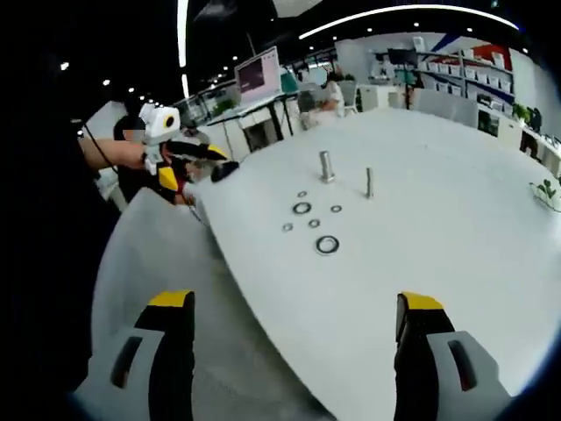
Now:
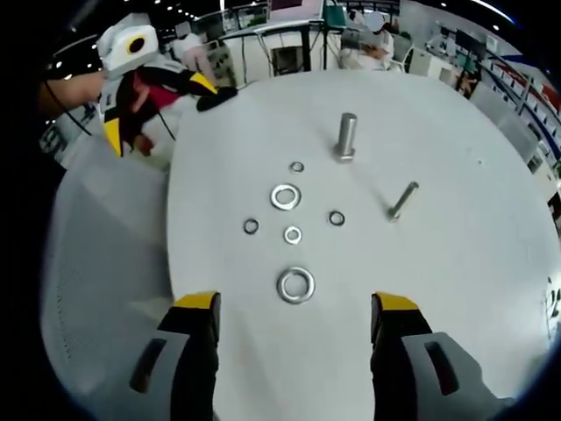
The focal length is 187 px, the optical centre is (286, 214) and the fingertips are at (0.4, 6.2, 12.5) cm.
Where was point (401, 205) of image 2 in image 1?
[368, 185]
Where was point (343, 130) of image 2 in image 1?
[323, 164]
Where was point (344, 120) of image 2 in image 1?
[322, 157]
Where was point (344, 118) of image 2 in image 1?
[321, 156]
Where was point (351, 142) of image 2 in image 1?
[330, 168]
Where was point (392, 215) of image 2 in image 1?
[368, 195]
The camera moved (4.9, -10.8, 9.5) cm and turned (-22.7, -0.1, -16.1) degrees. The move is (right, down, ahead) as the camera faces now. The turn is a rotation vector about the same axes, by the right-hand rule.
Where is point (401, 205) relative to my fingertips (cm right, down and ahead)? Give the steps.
In image 1: (368, 185)
Lens distortion: noticeable, but triangulation still works here
With the camera's turn undone = (368, 185) rotated by (22.7, 0.1, 16.1) degrees = (396, 130)
Disparity in y = 130 - 205 = -75 px
Pixels from centre = 130 - 214 = -84 px
Depth = (focal length × move down - pixels from centre × move ahead) / disparity = (187 × (-10.8) - (-84) × 9.5) / (-75) = (-2019.6 - (-798)) / (-75) = -1221.6 / (-75) = 16.3 cm
Right of the camera ≈ 11.5 cm
Down from the camera ≈ -0.9 cm
From the fingertips = (right, down, depth) - fingertips = (11.5, -0.9, 16.3) - (0.4, 6.2, 12.5) = (11.1, -7.1, 3.8) cm
Between the fingers? no
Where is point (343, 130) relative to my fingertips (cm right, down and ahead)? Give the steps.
In image 1: (323, 164)
Lens distortion: too large to triangulate
Depth by eye ≈ 19.2 cm
Right of the camera ≈ 6.5 cm
Down from the camera ≈ -9.7 cm
From the fingertips = (right, down, depth) - fingertips = (6.5, -9.7, 19.2) - (0.4, 6.2, 12.5) = (6.1, -15.9, 6.7) cm
Between the fingers? no
